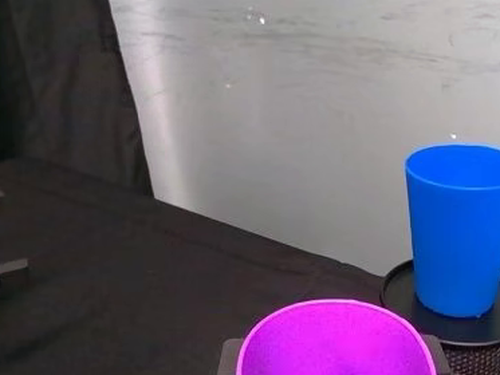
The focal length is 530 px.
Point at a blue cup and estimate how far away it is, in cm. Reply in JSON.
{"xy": [461, 201], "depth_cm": 24.9}
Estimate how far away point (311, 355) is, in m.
0.163
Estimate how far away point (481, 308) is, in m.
0.286
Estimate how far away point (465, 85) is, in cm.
66.8
